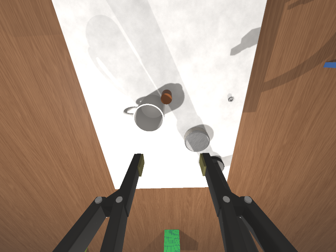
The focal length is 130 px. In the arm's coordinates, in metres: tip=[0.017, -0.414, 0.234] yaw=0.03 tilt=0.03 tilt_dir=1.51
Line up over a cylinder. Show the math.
Cylinder: at (166, 97)
Going straight down, the gripper lands at: (170, 99)
Gap right in the picture: about -0.011 m
Gap up in the picture: about 0.005 m
Picture right, in the arm's axes = (cos(yaw), sin(yaw)) = (cos(0.03), sin(0.03)) = (1.000, 0.030)
Picture up, in the arm's axes = (-sin(yaw), cos(yaw)) = (-0.030, 1.000)
Move = gap right * picture right + gap up * picture up = -0.011 * (1.000, 0.030) + 0.005 * (-0.030, 1.000) = (-0.011, 0.005) m
New position = tip + move = (0.017, -0.414) + (-0.011, 0.005) = (0.006, -0.409) m
Distance to move = sqrt((-0.011)^2 + 0.005^2) = 0.012 m
Lined up to begin with (within 0.02 m)? 0.012 < 0.02, so yes
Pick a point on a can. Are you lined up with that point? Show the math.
Can: at (196, 139)
Going straight down, the gripper lands at: (170, 99)
Gap right in the picture: about 0.085 m
Gap up in the picture: about -0.144 m
Picture right, in the arm's axes = (cos(yaw), sin(yaw)) = (cos(0.03), sin(0.03)) = (1.000, 0.030)
Picture up, in the arm's axes = (-sin(yaw), cos(yaw)) = (-0.030, 1.000)
Move = gap right * picture right + gap up * picture up = 0.085 * (1.000, 0.030) + (-0.144) * (-0.030, 1.000) = (0.089, -0.141) m
New position = tip + move = (0.017, -0.414) + (0.089, -0.141) = (0.106, -0.555) m
Distance to move = sqrt(0.089^2 + (-0.141)^2) = 0.167 m
Lined up (within 0.02 m)? 0.167 >= 0.02, so no
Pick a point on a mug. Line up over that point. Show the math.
Mug: at (148, 113)
Going straight down, the gripper lands at: (170, 99)
Gap right in the picture: about -0.074 m
Gap up in the picture: about -0.061 m
Picture right, in the arm's axes = (cos(yaw), sin(yaw)) = (cos(0.03), sin(0.03)) = (1.000, 0.030)
Picture up, in the arm's axes = (-sin(yaw), cos(yaw)) = (-0.030, 1.000)
Move = gap right * picture right + gap up * picture up = -0.074 * (1.000, 0.030) + (-0.061) * (-0.030, 1.000) = (-0.072, -0.063) m
New position = tip + move = (0.017, -0.414) + (-0.072, -0.063) = (-0.055, -0.477) m
Distance to move = sqrt((-0.072)^2 + (-0.063)^2) = 0.096 m
Lined up to begin with (within 0.02 m)? 0.096 >= 0.02, so no
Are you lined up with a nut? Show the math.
Nut: at (232, 99)
Going straight down, the gripper lands at: (170, 99)
Gap right in the picture: about 0.192 m
Gap up in the picture: about -0.019 m
Picture right, in the arm's axes = (cos(yaw), sin(yaw)) = (cos(0.03), sin(0.03)) = (1.000, 0.030)
Picture up, in the arm's axes = (-sin(yaw), cos(yaw)) = (-0.030, 1.000)
Move = gap right * picture right + gap up * picture up = 0.192 * (1.000, 0.030) + (-0.019) * (-0.030, 1.000) = (0.193, -0.013) m
New position = tip + move = (0.017, -0.414) + (0.193, -0.013) = (0.210, -0.427) m
Distance to move = sqrt(0.193^2 + (-0.013)^2) = 0.193 m
Lined up (within 0.02 m)? 0.193 >= 0.02, so no
